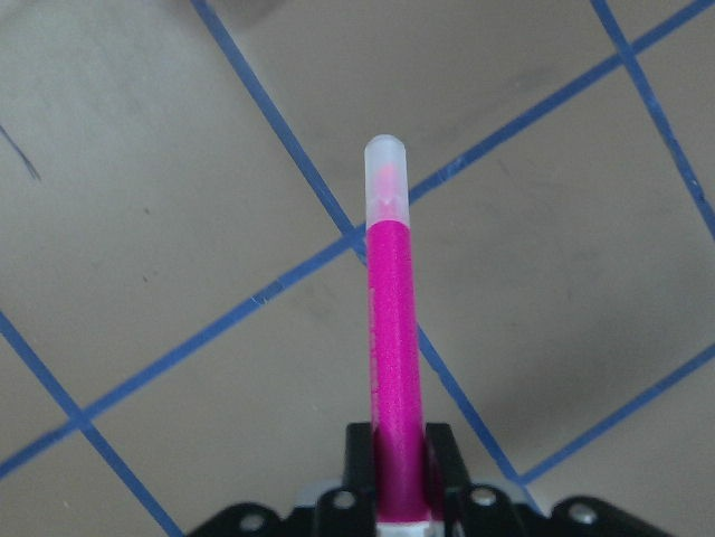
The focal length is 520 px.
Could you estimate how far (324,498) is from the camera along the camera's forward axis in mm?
114

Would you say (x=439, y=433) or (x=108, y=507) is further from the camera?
(x=108, y=507)

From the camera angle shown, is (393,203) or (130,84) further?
(130,84)

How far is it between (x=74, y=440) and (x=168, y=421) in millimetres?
70

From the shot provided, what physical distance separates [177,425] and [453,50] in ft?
1.11

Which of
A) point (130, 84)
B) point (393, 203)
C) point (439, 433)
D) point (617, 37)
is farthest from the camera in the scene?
point (617, 37)

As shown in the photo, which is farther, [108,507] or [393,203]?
[108,507]

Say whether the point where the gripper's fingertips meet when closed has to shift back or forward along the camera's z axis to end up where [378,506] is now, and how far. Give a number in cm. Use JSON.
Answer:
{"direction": "back", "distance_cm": 2.1}

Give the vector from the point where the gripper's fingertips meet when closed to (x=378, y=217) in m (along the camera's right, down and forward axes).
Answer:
(-0.005, -0.075, 0.021)

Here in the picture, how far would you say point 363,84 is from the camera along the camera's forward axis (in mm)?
363

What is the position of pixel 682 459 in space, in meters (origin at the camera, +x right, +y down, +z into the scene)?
(0.268, 0.158, 0.430)

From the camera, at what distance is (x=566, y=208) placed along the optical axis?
0.39 metres

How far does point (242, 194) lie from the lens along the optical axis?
367mm

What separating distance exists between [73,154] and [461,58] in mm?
277

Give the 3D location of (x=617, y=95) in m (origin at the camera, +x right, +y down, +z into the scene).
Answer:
(0.189, -0.127, 0.380)

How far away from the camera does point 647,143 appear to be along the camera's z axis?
0.39m

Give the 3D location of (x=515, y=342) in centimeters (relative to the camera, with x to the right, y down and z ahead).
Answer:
(12.0, 5.7, 40.2)

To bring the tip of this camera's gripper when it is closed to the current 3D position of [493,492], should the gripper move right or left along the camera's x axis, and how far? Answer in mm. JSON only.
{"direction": "right", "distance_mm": 18}

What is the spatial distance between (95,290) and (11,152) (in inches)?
4.21

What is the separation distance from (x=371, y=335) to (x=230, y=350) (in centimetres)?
24.1

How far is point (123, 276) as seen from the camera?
1.208 feet

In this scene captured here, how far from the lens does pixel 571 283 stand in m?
0.40

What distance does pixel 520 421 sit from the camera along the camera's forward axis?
412mm

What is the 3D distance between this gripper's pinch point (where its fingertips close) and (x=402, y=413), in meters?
0.02

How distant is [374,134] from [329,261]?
0.10 meters

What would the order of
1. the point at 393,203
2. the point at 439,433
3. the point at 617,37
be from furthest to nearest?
the point at 617,37, the point at 393,203, the point at 439,433

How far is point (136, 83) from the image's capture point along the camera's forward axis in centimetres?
35.0
